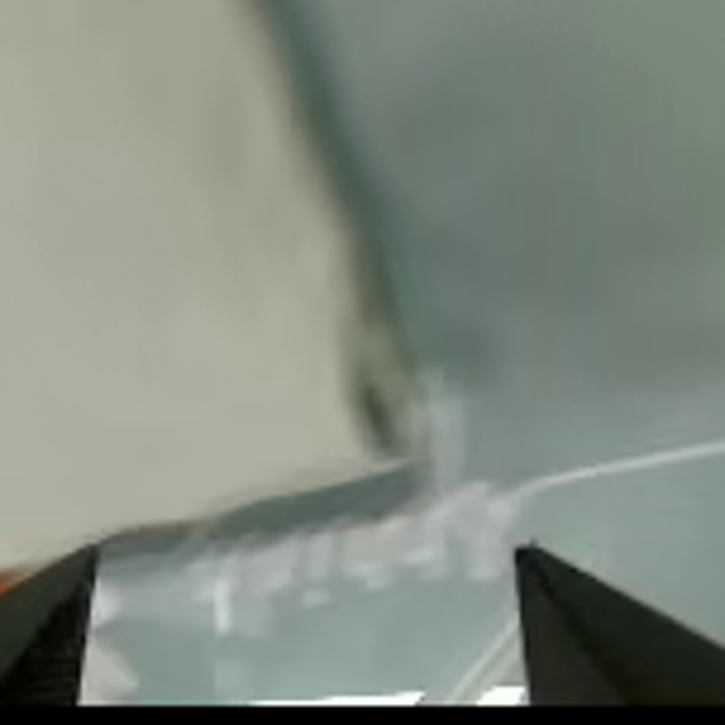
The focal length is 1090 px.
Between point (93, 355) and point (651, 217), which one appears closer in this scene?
point (651, 217)

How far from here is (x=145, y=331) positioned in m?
0.26

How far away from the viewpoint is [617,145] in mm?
189

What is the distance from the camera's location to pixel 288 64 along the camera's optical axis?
0.706 feet

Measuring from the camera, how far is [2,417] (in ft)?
1.01

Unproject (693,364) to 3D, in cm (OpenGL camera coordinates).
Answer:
(5.8, 0.0, -19.5)

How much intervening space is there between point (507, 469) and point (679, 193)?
2.66 inches

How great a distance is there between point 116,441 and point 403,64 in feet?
0.44

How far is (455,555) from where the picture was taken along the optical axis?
9.45 inches

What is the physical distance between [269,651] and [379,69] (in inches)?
6.07

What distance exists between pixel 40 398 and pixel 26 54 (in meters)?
0.09

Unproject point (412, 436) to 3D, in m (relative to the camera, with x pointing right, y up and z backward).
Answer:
(0.011, -0.016, -0.234)

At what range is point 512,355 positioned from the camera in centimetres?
21.2

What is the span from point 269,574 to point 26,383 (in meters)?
0.09

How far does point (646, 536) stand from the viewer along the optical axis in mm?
212

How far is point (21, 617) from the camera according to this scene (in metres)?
0.16

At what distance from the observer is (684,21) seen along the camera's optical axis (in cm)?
17.6

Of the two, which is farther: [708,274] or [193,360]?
[193,360]

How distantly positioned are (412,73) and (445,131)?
0.040ft

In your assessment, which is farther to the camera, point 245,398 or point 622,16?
point 245,398

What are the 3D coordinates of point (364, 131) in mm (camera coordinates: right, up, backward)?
(0, 45, -213)
